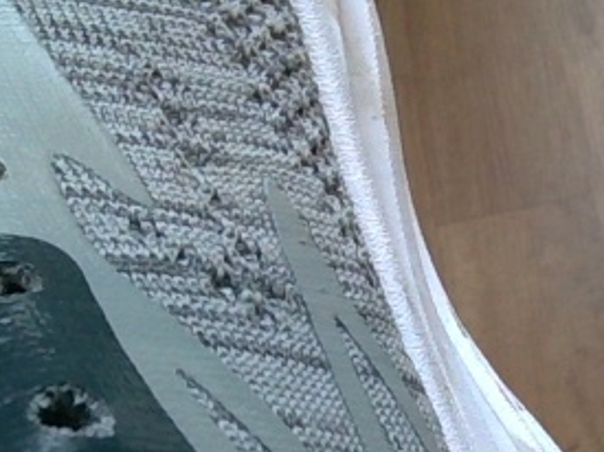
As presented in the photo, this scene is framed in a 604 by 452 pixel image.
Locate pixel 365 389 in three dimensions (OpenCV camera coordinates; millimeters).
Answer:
(6, 16, 84)

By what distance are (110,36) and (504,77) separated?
1.895 feet

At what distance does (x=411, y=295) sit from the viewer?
0.351 feet

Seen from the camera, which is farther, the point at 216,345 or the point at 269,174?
the point at 269,174

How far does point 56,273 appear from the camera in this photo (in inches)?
2.80

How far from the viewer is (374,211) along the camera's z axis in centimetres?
11.2

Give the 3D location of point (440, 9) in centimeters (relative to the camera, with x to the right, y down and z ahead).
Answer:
(10.9, -16.7, 69.0)

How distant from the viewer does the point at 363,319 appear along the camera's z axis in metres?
0.09

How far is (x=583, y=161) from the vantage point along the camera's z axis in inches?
23.26

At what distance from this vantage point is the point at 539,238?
578mm

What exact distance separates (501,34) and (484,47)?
0.02 m

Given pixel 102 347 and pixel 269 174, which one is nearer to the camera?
pixel 102 347

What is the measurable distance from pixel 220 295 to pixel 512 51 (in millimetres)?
611

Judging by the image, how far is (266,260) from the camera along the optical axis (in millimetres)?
88

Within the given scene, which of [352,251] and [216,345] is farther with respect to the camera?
[352,251]

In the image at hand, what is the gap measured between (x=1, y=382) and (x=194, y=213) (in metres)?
0.03

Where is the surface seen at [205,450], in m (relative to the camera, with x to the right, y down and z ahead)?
(-0.007, 0.017, 0.065)

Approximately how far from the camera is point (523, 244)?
0.58m

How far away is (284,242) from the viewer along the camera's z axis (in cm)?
9.2

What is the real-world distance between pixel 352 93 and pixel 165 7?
3.2 cm
